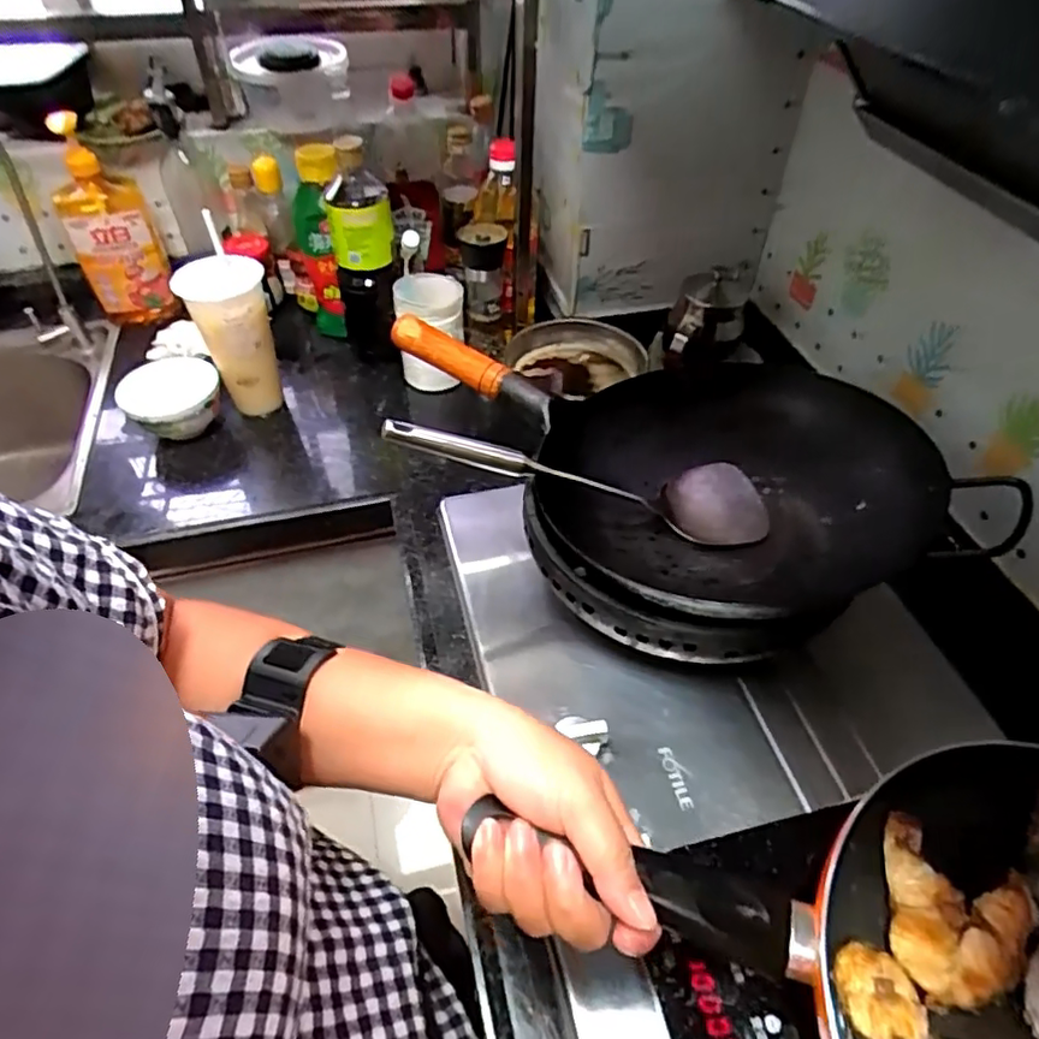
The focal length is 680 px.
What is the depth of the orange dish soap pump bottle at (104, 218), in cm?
92.5
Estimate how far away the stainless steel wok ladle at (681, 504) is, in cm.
61.0
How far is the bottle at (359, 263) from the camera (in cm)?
87.1
